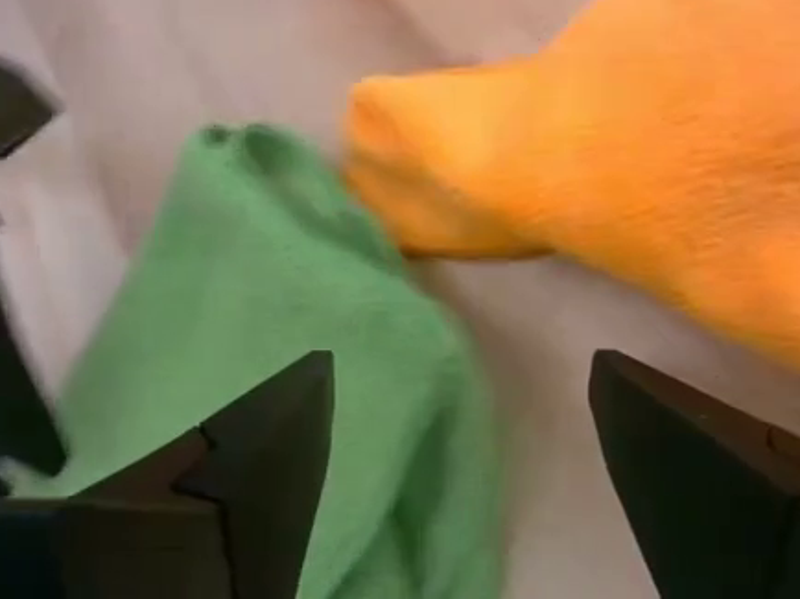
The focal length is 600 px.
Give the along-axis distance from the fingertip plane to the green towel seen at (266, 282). ~80 millimeters
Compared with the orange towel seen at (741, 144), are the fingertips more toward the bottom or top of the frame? Bottom
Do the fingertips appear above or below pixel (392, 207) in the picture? Below
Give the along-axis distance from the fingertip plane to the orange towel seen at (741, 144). ~11 millimeters
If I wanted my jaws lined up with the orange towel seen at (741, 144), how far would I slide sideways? Right by 47 millimeters
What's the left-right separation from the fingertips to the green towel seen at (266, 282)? Left by 58 millimeters
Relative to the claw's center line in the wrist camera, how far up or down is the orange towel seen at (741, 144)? Up by 40 millimeters
